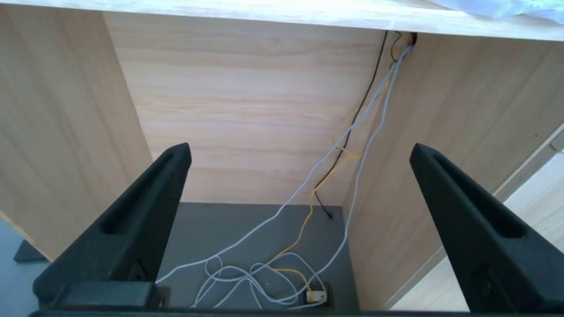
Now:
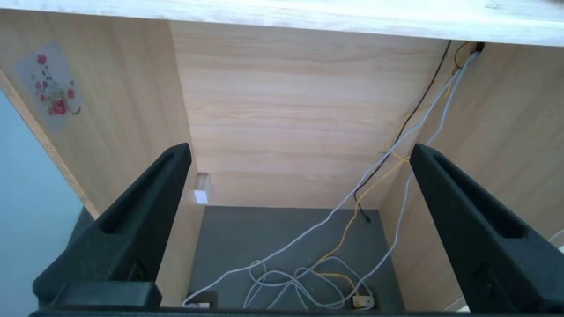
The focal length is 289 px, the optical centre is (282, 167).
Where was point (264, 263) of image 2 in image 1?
[221, 258]
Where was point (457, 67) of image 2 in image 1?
[394, 60]
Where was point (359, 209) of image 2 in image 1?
[320, 205]
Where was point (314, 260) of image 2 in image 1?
[271, 255]
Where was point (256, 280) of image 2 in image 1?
[210, 275]
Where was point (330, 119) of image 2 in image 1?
[279, 114]
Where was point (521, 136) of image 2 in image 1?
[441, 128]
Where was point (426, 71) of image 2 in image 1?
[367, 66]
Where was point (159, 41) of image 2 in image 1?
[89, 34]
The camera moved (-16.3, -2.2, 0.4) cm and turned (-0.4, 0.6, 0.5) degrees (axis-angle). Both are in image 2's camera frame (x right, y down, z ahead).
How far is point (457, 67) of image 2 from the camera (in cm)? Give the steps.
Match in image 1: (394, 60)
Lens distortion: small
With the camera's turn undone = (394, 60) rotated by (0.4, -0.6, -0.5) degrees = (390, 57)
Parallax in x = 390 − 457 = -67 px
Pixels from centre = 390 − 282 = 108 px
Depth = (focal length × move right − pixels from centre × move ahead) ÷ parallax = (289 × (-16.3) − 108 × 0.4) ÷ (-67) = (-4710.7 − 43.2) ÷ (-67) = -4753.9 ÷ (-67) = 71.0 cm
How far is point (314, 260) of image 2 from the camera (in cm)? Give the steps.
Match in image 1: (271, 255)
Lens distortion: small
With the camera's turn undone = (271, 255) rotated by (0.4, -0.6, -0.5) degrees = (269, 253)
Parallax in x = 269 − 314 = -45 px
Pixels from centre = 269 − 282 = -13 px
Depth = (focal length × move right − pixels from centre × move ahead) ÷ parallax = (289 × (-16.3) − (-13) × 0.4) ÷ (-45) = (-4710.7 − (-5.2)) ÷ (-45) = -4705.5 ÷ (-45) = 104.6 cm
